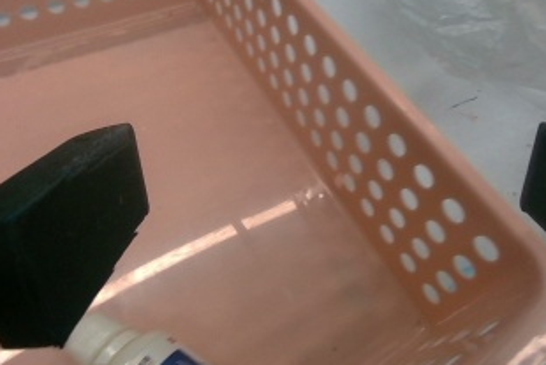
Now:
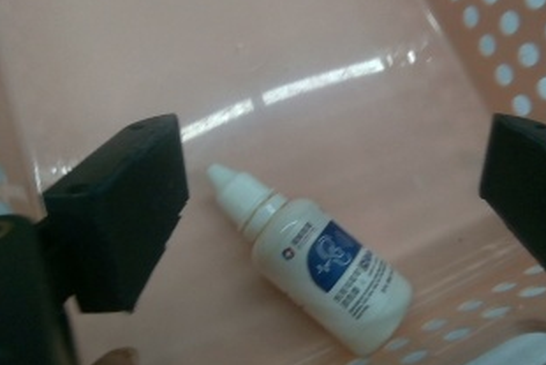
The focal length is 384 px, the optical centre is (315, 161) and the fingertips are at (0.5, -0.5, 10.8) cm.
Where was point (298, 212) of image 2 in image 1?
[141, 347]
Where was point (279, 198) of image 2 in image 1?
[129, 334]
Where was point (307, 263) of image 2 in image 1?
out of view
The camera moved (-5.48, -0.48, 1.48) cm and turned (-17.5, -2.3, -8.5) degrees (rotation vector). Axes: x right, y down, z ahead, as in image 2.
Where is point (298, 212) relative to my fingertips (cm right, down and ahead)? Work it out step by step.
Match in image 1: (141, 347)
Lens distortion: small
With the camera's turn undone = (141, 347) rotated by (17.5, 2.3, 8.5) degrees = (158, 193)
Shift in x = 158 - 298 = -140 px
Pixels from centre = 158 - 315 = -157 px
Depth = (focal length · move right - pixels from centre · move ahead) / shift = (384 · (-5.48) - (-157) · 1.48) / (-140) = (-2104.32 - (-232.36)) / (-140) = -1871.96 / (-140) = 13.4 cm
Right of the camera = (x - centre x) · depth / focal length = (298 - 315) · 13.4 / 384 = -0.6 cm
Down from the camera = (y - centre y) · depth / focal length = (212 - 161) · 13.4 / 384 = 1.8 cm
Offset = (right, down, depth) - fingertips = (-0.6, 1.8, 13.4) - (0.5, -0.5, 10.8) = (-1.1, 2.3, 2.6) cm
Between the fingers? no
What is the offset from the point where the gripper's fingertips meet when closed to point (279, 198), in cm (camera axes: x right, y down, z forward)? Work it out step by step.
Match in image 1: (129, 334)
Lens distortion: small
With the camera's turn undone = (129, 334) rotated by (17.5, 2.3, 8.5) degrees = (147, 180)
Shift in x = 147 - 279 = -132 px
Pixels from centre = 147 - 315 = -168 px
Depth = (focal length · move right - pixels from centre · move ahead) / shift = (384 · (-5.48) - (-168) · 1.48) / (-132) = (-2104.32 - (-248.64)) / (-132) = -1855.68 / (-132) = 14.1 cm
Right of the camera = (x - centre x) · depth / focal length = (279 - 315) · 14.1 / 384 = -1.3 cm
Down from the camera = (y - centre y) · depth / focal length = (198 - 161) · 14.1 / 384 = 1.4 cm
Offset = (right, down, depth) - fingertips = (-1.3, 1.4, 14.1) - (0.5, -0.5, 10.8) = (-1.8, 1.9, 3.3) cm
Between the fingers? no
